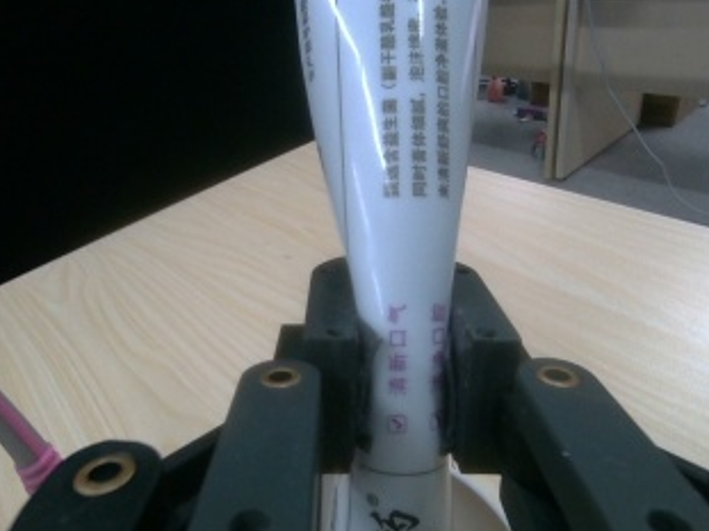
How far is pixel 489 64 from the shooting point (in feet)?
5.501

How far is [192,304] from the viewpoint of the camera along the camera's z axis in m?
0.360

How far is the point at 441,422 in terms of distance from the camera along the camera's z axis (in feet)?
0.266

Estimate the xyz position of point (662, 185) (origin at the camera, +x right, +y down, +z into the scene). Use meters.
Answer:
(0.948, -0.247, 1.541)

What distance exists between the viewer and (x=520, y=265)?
34.3 cm

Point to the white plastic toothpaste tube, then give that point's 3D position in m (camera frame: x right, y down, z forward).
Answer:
(397, 206), at (0.007, -0.009, 0.076)

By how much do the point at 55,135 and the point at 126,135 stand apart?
2.91 inches

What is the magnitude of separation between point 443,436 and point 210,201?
1.478 ft

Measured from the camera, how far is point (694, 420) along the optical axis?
231mm

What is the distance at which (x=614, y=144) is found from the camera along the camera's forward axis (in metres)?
1.807

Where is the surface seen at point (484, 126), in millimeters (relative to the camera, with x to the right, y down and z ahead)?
(562, -604, 2159)

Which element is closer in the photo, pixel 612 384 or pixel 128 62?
pixel 612 384

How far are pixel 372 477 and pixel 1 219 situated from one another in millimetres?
594

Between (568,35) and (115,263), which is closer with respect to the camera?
(115,263)

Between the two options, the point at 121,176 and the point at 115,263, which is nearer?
the point at 115,263

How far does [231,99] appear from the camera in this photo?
2.103ft

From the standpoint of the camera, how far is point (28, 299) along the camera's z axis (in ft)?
1.305

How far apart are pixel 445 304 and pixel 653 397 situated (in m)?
0.219
